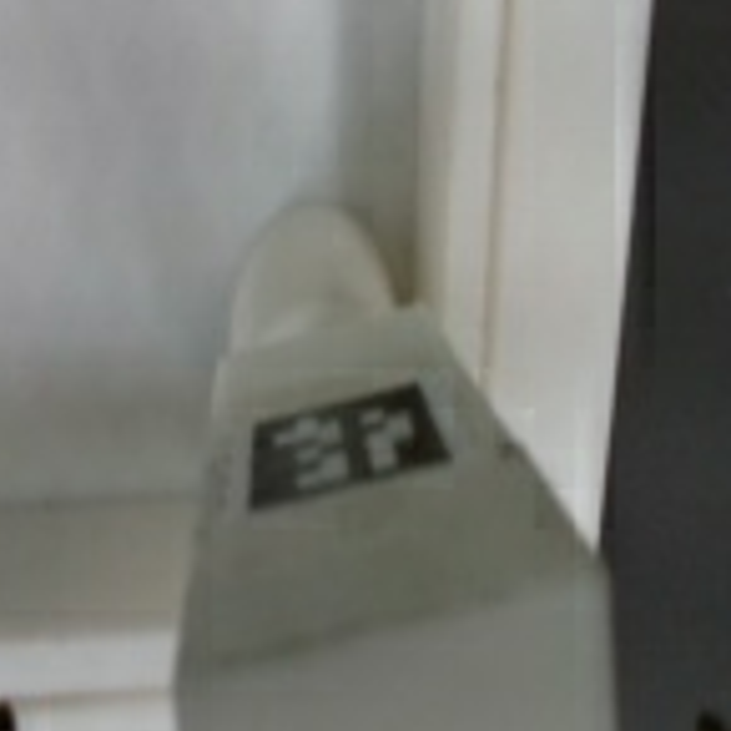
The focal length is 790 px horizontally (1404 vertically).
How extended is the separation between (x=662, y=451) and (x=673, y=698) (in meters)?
0.04

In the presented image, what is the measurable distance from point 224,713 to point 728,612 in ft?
0.54

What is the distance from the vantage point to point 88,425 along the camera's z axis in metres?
0.16

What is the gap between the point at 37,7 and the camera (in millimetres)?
136

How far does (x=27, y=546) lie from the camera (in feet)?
0.49

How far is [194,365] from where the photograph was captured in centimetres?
15.6

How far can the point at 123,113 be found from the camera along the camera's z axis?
14.2cm

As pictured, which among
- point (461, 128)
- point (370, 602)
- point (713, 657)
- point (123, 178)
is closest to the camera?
point (370, 602)

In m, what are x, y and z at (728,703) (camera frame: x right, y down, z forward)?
(0.086, 0.045, 0.198)

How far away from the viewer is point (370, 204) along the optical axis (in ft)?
0.50

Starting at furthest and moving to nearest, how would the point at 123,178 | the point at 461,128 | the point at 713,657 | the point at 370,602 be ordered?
the point at 713,657 > the point at 123,178 > the point at 461,128 > the point at 370,602

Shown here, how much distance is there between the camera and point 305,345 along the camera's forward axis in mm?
114

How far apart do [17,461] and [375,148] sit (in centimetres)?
7.9

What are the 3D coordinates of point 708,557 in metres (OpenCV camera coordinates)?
(0.076, 0.024, 0.186)

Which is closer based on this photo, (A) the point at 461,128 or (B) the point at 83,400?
(A) the point at 461,128

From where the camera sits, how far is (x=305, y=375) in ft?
0.34

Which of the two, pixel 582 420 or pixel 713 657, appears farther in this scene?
pixel 713 657

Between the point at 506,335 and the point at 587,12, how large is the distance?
0.101ft

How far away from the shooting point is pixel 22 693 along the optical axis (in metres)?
0.14

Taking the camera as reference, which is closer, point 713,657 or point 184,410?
point 184,410

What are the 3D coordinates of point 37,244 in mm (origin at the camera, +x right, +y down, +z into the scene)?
(-62, -13, 146)

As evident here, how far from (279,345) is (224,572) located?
49 mm

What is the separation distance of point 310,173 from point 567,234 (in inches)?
1.88
